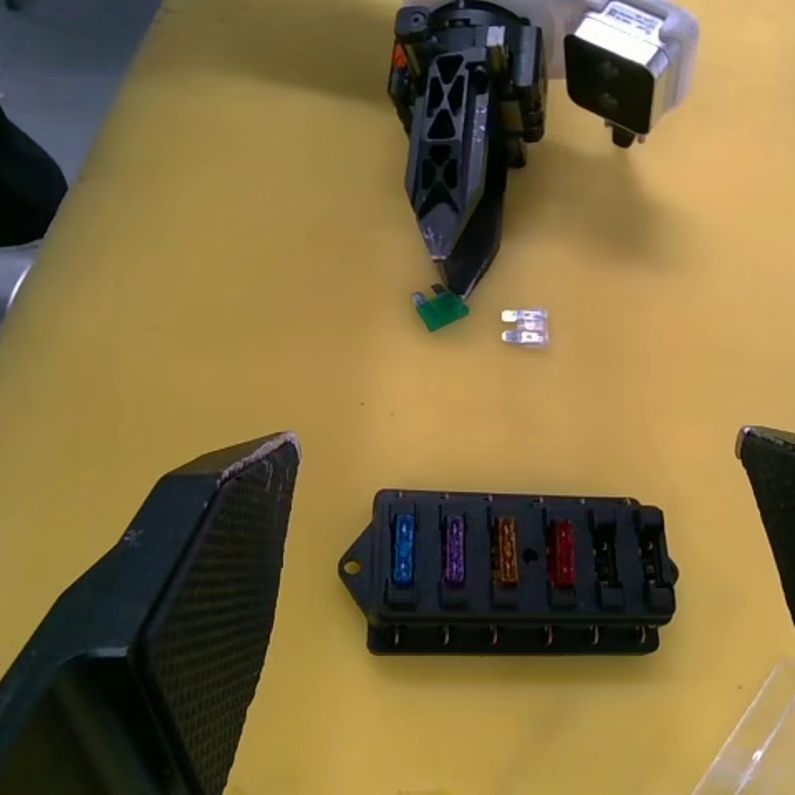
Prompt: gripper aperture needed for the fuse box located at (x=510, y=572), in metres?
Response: Roughly 0.047 metres.

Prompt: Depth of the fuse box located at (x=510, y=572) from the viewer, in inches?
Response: Roughly 7.4 inches.

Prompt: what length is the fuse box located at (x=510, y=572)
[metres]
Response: Roughly 0.102 metres.

